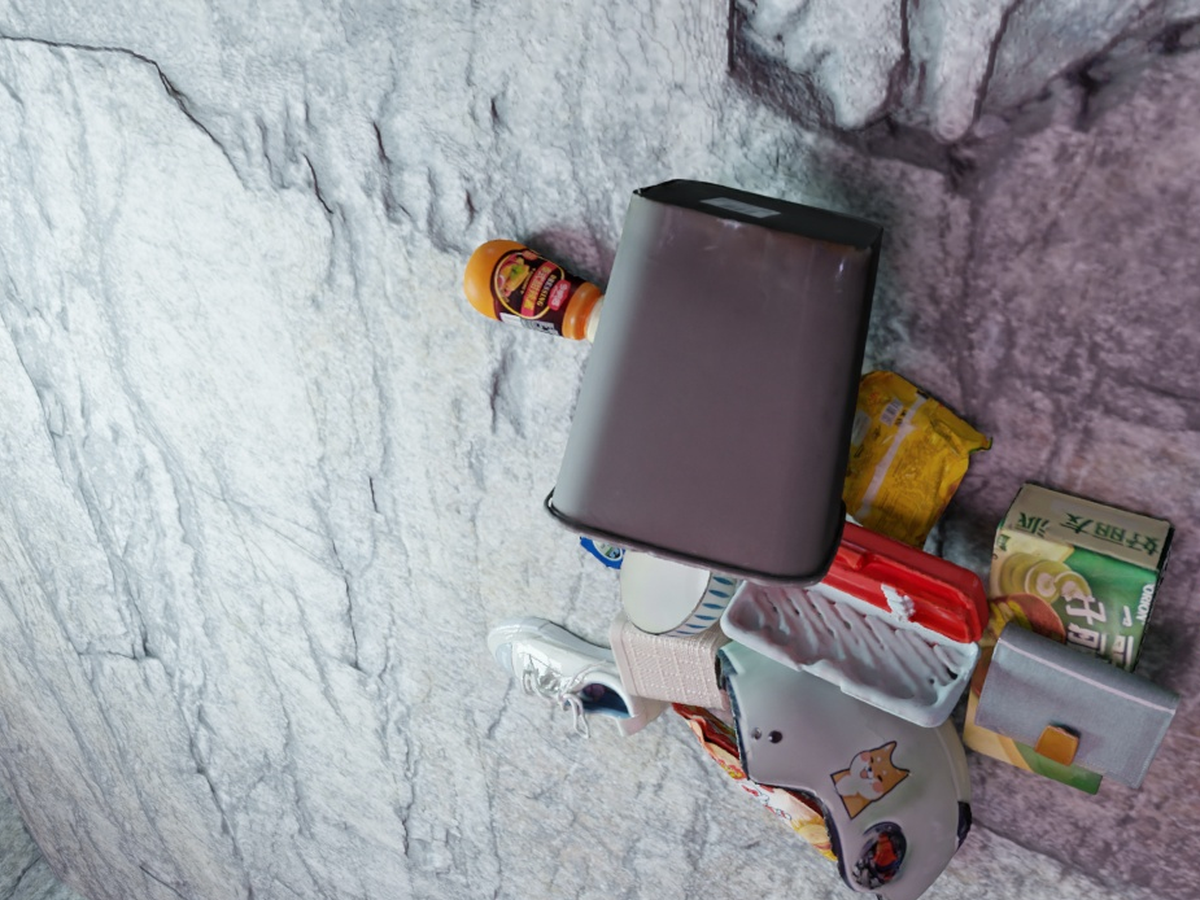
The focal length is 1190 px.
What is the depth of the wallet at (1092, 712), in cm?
86.7
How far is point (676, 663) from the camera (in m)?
1.068
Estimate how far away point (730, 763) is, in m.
1.103
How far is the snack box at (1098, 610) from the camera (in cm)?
90.2
